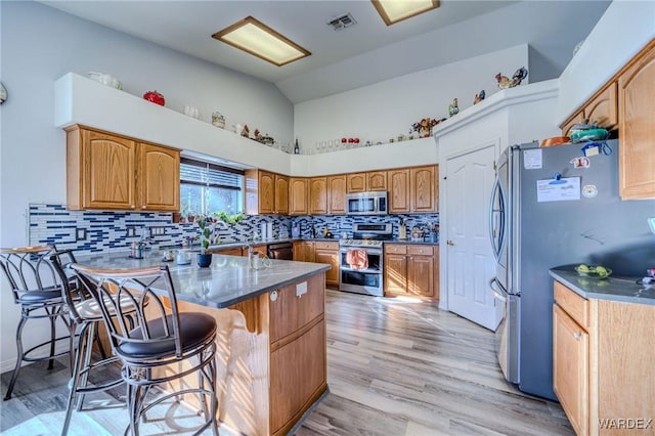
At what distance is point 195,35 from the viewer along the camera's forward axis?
339 cm

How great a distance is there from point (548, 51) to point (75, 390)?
20.1 feet

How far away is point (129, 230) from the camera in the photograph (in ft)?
10.4

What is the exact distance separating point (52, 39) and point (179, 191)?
181 centimetres

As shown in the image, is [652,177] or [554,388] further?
[554,388]

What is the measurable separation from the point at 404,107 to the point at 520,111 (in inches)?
93.1

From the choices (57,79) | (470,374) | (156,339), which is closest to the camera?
(156,339)

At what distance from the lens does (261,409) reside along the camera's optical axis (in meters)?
1.47

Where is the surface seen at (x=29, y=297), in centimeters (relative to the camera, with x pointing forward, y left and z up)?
(197, 220, -59)

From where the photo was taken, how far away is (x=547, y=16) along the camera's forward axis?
3.34m

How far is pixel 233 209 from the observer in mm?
4680

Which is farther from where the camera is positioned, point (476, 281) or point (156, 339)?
point (476, 281)

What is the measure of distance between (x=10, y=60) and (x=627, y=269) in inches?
200

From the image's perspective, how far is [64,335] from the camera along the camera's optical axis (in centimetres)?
262

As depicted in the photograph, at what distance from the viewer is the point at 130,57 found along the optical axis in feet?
10.5

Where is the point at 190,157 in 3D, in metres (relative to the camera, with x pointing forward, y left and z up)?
(3.84, 1.97, 0.88)

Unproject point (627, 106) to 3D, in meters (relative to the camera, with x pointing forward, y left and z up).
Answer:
(1.67, -1.89, 0.70)

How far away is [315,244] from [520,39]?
14.4 ft

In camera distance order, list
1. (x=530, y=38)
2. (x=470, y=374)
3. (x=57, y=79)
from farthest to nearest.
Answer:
1. (x=530, y=38)
2. (x=57, y=79)
3. (x=470, y=374)

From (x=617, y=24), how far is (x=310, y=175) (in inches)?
170

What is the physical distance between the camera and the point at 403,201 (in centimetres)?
457

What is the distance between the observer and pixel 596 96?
2059 millimetres

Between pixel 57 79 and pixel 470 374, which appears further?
pixel 57 79
